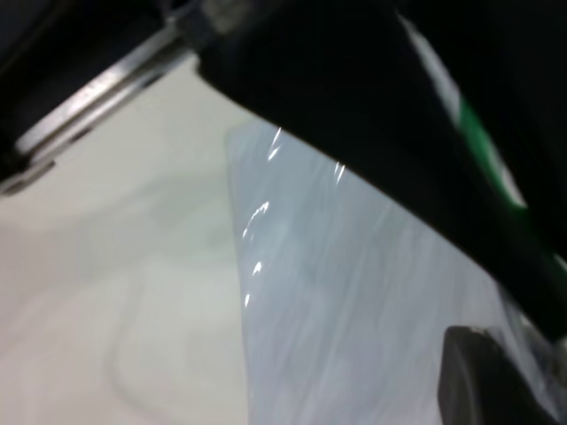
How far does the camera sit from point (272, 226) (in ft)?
1.12

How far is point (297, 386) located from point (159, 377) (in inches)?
3.28

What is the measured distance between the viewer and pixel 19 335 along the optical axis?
0.36 m

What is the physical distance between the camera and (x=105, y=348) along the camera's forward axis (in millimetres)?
337

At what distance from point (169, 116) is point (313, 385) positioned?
22.8 cm

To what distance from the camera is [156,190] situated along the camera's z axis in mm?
381

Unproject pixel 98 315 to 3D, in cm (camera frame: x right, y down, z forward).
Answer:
(-11.6, 6.4, 35.0)

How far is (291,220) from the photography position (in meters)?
0.34

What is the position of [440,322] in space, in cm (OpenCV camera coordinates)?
(8.5, 5.6, 28.5)

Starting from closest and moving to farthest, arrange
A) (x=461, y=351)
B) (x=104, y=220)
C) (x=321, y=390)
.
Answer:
(x=461, y=351)
(x=321, y=390)
(x=104, y=220)

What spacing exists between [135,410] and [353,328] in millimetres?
135

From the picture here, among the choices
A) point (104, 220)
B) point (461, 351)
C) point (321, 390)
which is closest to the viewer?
point (461, 351)

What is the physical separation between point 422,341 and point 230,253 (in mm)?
127

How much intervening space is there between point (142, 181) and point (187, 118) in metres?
0.06

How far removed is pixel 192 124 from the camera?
40.0cm

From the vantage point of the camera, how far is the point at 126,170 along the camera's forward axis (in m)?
0.40

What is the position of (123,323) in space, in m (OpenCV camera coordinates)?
(-0.098, 0.067, 0.341)

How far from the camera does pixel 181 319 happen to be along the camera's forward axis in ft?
1.08

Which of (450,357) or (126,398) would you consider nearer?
(450,357)

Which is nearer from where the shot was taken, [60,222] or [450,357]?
[450,357]

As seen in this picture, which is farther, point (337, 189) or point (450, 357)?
point (337, 189)

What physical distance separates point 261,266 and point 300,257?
25 mm

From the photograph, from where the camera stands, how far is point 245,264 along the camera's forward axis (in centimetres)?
33.6
